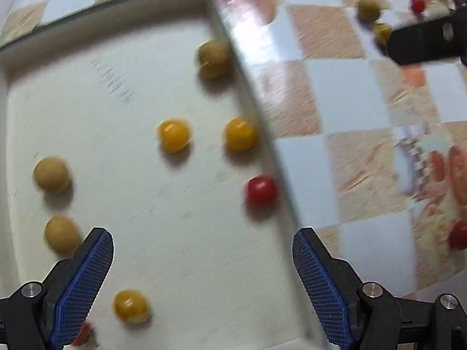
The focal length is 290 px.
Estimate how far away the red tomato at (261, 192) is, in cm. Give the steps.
Real span ≈ 2.0 cm
Opposite edges: (261, 175), (261, 208)
Span in the image = 208 − 175 = 33 px
Distance = focal length × real span / span in the image = 290 × 2.0 / 33 = 17.6 cm
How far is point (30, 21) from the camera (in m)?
0.26
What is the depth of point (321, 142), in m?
0.20
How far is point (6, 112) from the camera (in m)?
0.22
